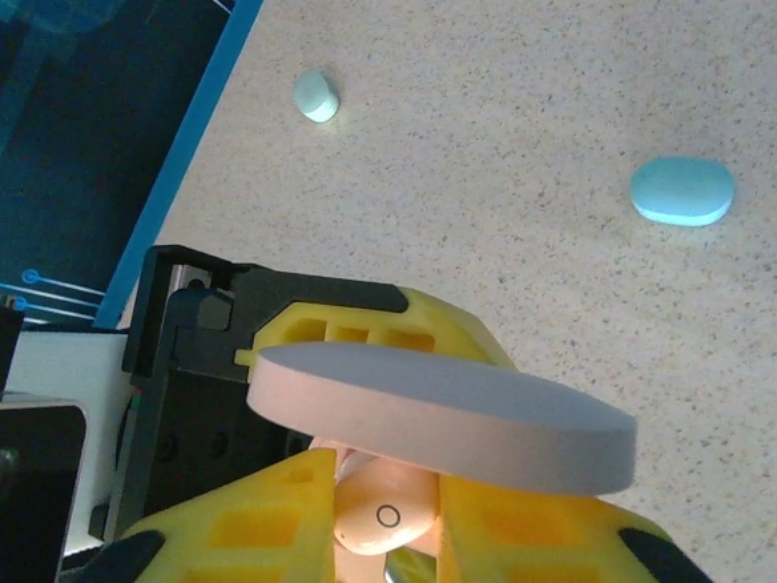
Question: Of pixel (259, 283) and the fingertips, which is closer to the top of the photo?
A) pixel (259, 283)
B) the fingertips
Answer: A

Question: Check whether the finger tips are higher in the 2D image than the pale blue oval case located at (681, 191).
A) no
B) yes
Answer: A

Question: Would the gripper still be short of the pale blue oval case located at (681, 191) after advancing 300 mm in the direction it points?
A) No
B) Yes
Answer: A

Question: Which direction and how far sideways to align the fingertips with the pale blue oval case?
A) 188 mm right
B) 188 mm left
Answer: A

